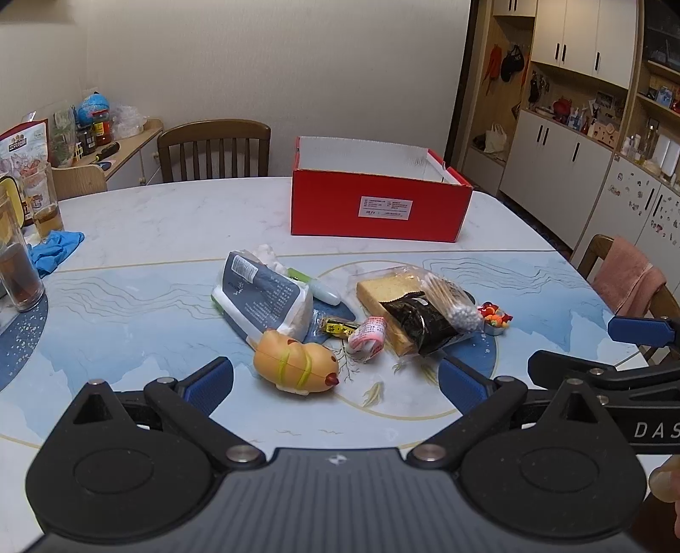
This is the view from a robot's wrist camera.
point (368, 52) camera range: 105.5 cm.
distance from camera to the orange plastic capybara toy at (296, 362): 26.2 cm.
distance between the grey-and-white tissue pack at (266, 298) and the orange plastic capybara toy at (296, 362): 8.4 cm.
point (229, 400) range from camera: 27.1 cm.
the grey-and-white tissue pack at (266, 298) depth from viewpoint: 31.6 cm.
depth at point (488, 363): 33.0 cm.
